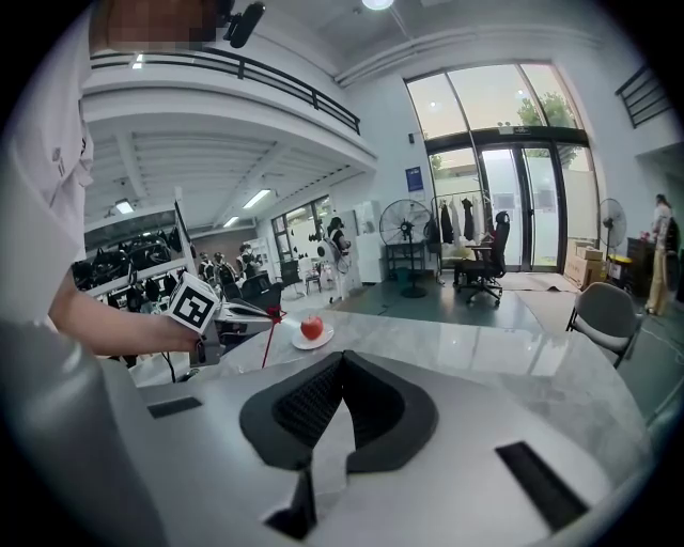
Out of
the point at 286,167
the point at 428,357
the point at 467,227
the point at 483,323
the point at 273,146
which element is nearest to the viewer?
the point at 428,357

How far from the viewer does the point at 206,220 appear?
392.8 centimetres

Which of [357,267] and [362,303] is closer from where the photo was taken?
[362,303]

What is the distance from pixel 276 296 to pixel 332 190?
124.14 inches

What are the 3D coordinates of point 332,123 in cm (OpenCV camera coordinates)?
(-15.5, -213.2, 181.0)

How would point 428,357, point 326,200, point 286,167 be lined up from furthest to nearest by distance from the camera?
1. point 326,200
2. point 286,167
3. point 428,357

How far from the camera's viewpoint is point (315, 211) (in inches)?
170.95

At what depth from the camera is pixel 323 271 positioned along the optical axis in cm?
422.8

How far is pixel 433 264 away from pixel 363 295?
1540 mm

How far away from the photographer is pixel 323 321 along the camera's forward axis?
668 mm

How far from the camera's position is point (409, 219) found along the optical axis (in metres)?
2.222

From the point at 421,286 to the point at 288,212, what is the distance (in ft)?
13.317

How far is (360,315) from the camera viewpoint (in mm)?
655

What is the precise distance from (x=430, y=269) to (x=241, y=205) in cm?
462.6

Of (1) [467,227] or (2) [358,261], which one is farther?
(2) [358,261]

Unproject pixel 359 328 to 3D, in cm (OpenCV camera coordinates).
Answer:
(5.7, 20.0, 56.6)

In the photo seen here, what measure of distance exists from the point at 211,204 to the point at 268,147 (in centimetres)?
256.3

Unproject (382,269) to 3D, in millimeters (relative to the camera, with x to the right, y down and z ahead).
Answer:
(771, -69, 3206)

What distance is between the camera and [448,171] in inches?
97.28

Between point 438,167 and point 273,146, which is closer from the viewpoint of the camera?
point 273,146

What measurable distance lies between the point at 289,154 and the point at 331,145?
2.619ft

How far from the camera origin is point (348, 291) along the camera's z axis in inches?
133.14

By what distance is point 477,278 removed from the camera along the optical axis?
212.9cm
